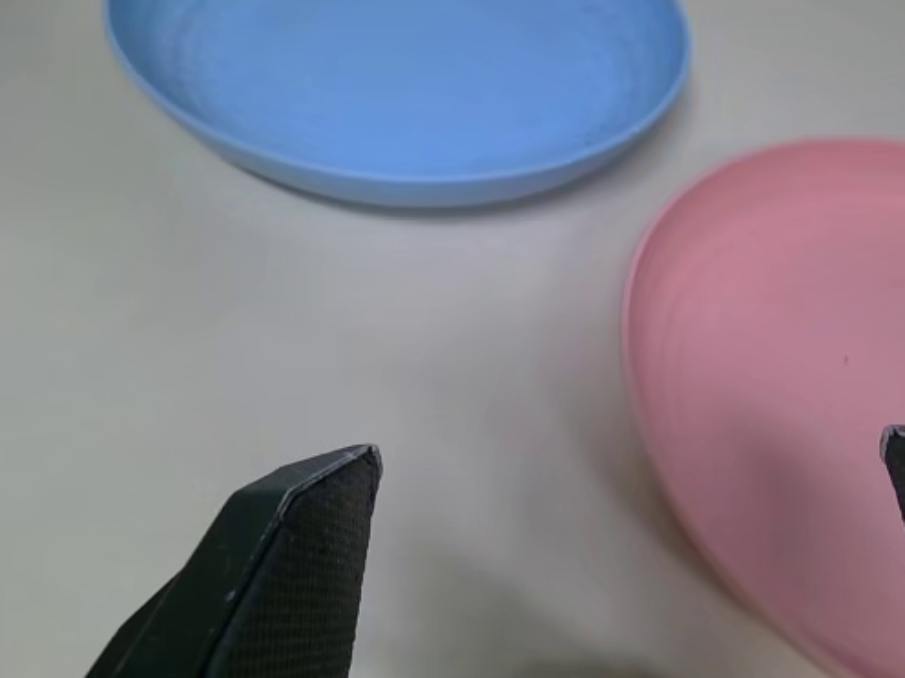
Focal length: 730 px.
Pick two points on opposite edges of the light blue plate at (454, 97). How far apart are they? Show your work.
Real span ~ 15.8 cm
Endpoints: (152, 97), (676, 97)
Span in pixels = 676 - 152 = 524 px
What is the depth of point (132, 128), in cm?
22.9
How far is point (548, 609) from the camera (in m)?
0.16
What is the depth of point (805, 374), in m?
0.20
